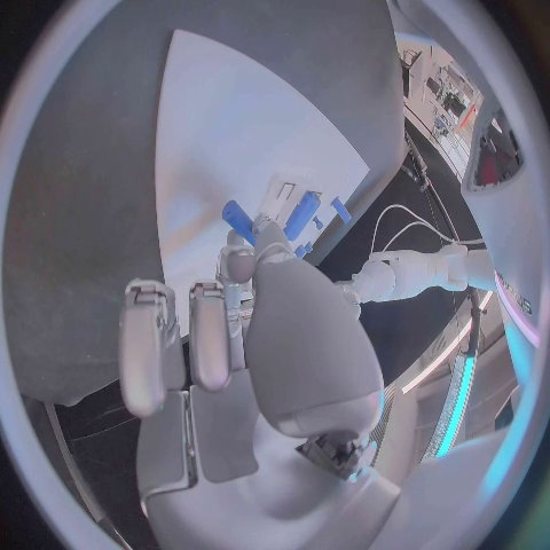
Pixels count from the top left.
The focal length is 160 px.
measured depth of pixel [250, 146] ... 0.103 metres
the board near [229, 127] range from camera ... 0.084 metres
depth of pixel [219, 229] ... 0.153 metres
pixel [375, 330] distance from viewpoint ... 0.895 metres
